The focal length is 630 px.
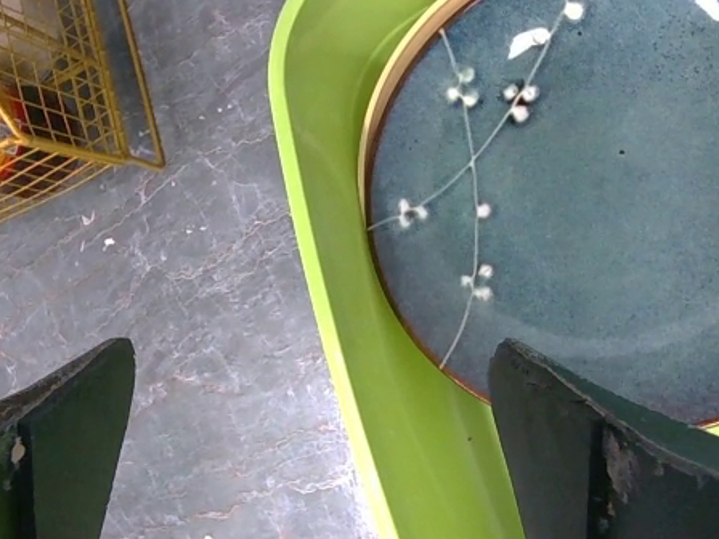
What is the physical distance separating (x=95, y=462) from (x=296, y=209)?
6.66 inches

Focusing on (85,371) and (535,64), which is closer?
(85,371)

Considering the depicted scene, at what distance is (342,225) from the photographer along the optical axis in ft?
0.961

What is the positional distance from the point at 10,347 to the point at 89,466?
38.3 cm

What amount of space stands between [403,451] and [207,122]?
0.232m

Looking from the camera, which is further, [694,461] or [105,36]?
[105,36]

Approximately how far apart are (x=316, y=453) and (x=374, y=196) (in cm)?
15.3

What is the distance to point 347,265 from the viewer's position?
286 millimetres

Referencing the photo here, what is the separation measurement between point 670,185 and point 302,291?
7.60 inches

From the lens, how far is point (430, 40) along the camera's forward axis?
1.003 feet

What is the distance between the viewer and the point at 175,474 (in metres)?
0.391

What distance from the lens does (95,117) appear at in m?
0.358

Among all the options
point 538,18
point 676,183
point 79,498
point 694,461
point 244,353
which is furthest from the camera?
point 244,353

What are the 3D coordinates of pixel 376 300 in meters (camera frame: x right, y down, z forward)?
(0.008, 0.015, 0.297)

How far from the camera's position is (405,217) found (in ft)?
1.019

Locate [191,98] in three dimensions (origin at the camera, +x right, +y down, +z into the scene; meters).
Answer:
(-0.105, -0.107, 0.388)

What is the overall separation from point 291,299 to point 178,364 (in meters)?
0.090

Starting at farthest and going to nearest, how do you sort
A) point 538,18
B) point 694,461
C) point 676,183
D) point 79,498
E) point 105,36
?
1. point 105,36
2. point 538,18
3. point 676,183
4. point 79,498
5. point 694,461

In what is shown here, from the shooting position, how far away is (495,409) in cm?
14.7

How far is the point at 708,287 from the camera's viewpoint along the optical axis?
0.264 meters

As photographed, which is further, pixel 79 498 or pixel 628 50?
pixel 628 50

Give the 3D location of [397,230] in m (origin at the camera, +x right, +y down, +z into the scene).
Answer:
(0.018, -0.019, 0.310)

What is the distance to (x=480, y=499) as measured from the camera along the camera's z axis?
311 millimetres
